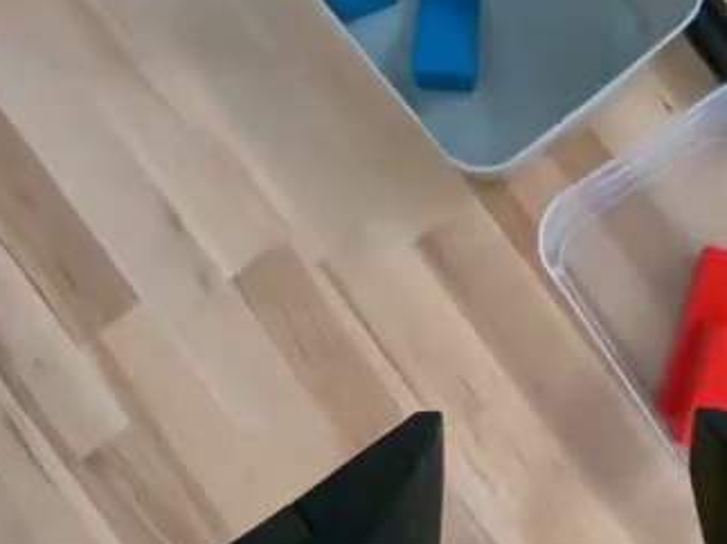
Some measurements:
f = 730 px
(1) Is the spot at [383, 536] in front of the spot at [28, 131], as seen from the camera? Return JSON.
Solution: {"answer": true}
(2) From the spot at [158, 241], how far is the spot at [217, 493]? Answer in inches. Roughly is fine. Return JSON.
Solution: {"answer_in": 5}
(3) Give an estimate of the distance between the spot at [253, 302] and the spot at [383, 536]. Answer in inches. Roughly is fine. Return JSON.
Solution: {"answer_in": 13}
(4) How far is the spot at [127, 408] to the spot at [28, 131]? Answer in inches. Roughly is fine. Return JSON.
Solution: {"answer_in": 6}
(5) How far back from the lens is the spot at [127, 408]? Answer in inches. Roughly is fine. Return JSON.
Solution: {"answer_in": 16}
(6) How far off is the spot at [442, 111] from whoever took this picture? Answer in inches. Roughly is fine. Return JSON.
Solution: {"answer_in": 15}
